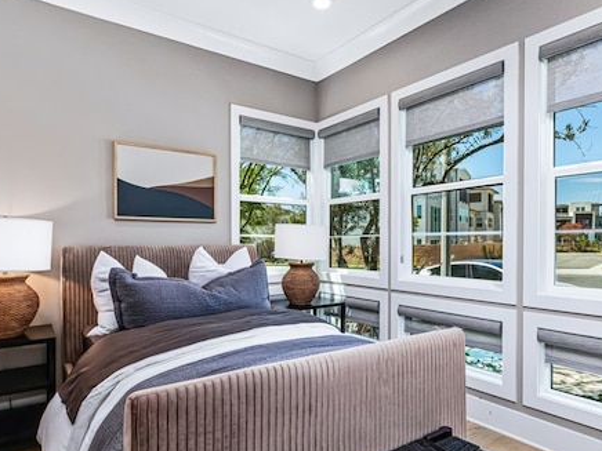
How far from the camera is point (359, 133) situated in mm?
3687

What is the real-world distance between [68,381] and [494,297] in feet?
7.96

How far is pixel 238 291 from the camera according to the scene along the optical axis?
8.58 ft

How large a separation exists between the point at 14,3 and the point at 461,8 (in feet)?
9.49

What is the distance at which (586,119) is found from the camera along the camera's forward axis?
2301 millimetres

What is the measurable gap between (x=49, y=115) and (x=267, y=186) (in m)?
1.76

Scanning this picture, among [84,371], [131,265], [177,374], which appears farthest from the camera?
[131,265]

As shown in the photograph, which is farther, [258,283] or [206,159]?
[206,159]

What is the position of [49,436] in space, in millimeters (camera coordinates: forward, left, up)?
(1966, 1209, -1017)

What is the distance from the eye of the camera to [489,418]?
2.55 m

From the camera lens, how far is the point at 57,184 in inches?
113

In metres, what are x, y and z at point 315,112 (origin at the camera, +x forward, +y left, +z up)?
(4.18, -0.15, 1.10)

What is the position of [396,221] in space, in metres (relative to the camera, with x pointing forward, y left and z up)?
(3.29, -0.76, 0.03)

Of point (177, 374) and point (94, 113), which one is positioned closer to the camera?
point (177, 374)

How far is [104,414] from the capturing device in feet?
4.88

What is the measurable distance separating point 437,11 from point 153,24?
80.9 inches

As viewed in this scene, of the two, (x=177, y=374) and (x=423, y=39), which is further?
(x=423, y=39)

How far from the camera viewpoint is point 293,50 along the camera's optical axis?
3788 millimetres

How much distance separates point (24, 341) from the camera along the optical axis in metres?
2.32

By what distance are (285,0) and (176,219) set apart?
1774 mm

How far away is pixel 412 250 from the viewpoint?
3275 mm

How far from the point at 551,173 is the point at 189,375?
2229mm

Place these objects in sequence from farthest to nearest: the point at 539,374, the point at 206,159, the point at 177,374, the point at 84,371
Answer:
the point at 206,159, the point at 539,374, the point at 84,371, the point at 177,374
